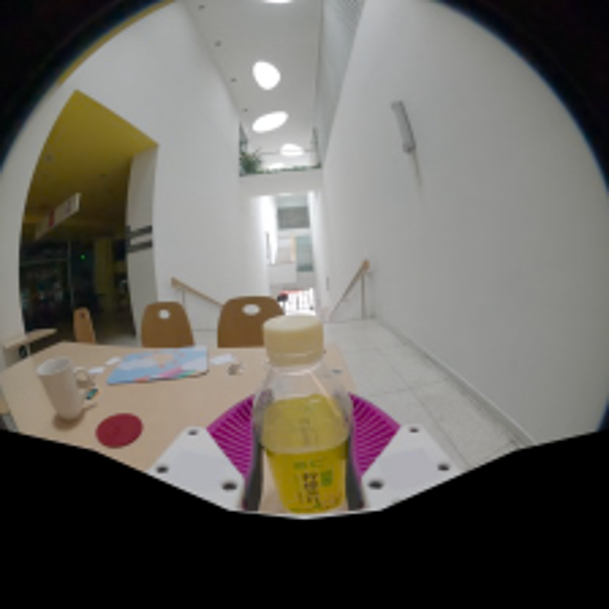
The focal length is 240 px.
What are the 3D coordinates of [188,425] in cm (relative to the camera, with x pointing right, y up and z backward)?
(-16.3, -17.1, -27.4)

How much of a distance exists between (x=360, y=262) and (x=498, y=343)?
118.80 inches

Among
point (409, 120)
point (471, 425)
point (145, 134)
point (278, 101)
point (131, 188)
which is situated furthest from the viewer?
point (278, 101)

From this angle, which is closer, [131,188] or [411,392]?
[411,392]

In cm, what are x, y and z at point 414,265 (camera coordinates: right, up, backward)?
(108.6, 38.4, -216.3)

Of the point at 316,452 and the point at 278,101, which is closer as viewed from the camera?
the point at 316,452

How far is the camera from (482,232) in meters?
1.124

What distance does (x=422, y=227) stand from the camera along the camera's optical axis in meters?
1.885

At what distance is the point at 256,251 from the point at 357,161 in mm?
3975

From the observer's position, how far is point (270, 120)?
5660mm

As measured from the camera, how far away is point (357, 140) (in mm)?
3041

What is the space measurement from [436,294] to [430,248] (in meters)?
0.402

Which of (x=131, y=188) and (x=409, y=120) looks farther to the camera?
(x=131, y=188)

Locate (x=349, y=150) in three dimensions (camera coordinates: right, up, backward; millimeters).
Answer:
(793, 2725, -3555)

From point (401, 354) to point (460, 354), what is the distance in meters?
0.844

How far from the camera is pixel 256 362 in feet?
1.661

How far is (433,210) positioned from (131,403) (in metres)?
2.140

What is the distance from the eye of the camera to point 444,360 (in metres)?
1.734

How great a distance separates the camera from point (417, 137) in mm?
1546

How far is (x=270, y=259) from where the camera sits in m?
6.735

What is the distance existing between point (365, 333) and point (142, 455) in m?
3.204

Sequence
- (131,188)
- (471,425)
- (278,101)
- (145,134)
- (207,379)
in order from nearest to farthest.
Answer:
(207,379) < (471,425) < (145,134) < (131,188) < (278,101)

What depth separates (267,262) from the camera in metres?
6.689
